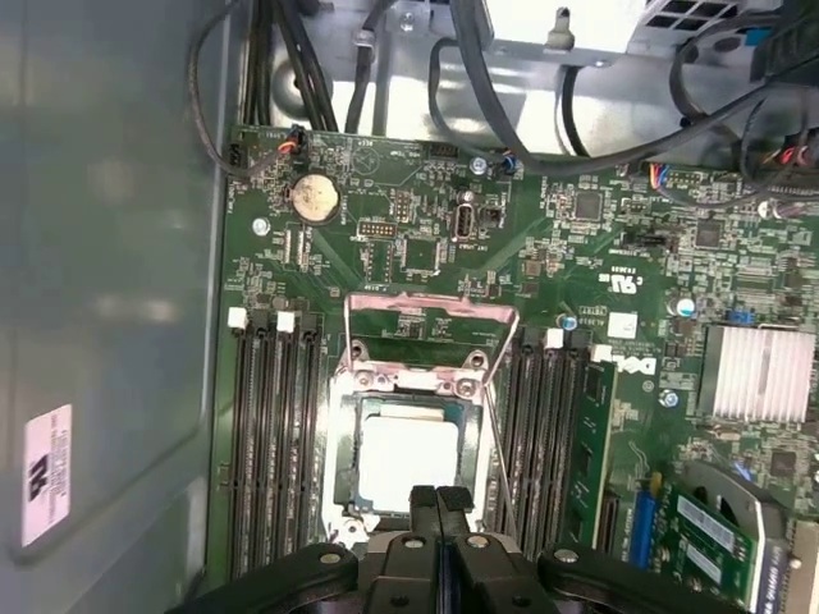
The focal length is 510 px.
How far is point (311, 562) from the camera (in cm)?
10.1
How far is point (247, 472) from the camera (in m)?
0.237
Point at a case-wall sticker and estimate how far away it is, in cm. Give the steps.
Pixel: (45, 477)
Opposite edges: (45, 532), (49, 411)
Span in pixels = sqrt((49 - 45)**2 + (532 - 411)**2) = 121 px
Actual span ~ 3.1 cm
Distance = focal length * actual span / span in pixels = 510 * 3.1 / 121 = 13.1 cm
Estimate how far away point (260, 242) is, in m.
0.231
